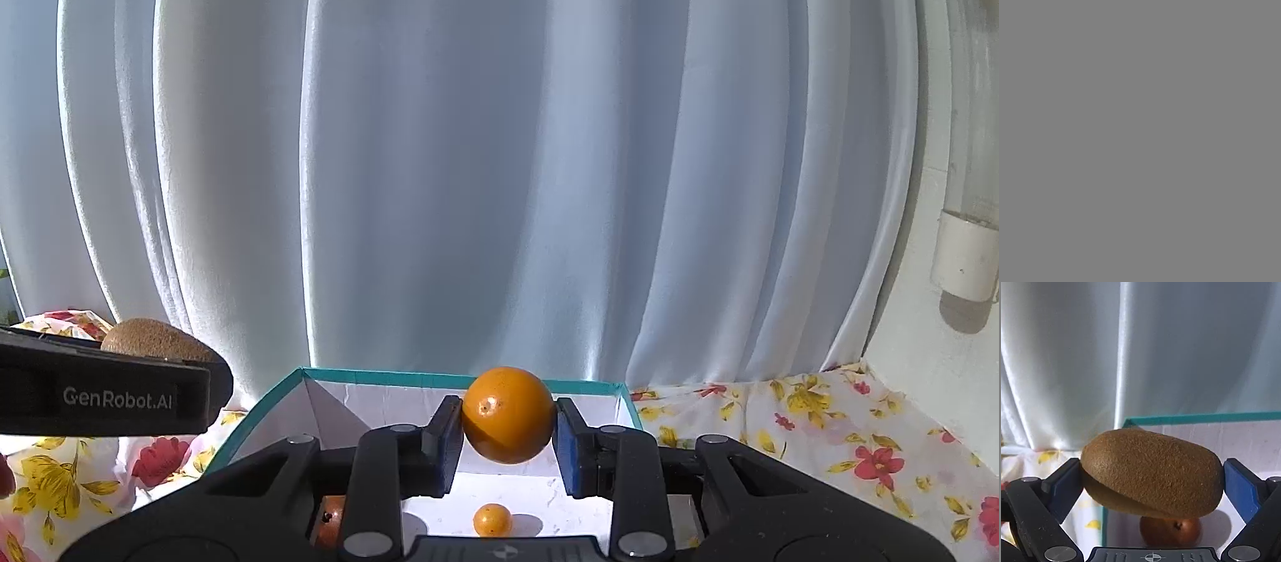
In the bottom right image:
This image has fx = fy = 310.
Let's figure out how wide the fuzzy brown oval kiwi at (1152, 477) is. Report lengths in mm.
39 millimeters
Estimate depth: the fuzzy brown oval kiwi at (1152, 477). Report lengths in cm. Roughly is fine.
13 centimeters
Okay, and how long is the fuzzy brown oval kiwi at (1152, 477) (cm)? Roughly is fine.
7 centimeters
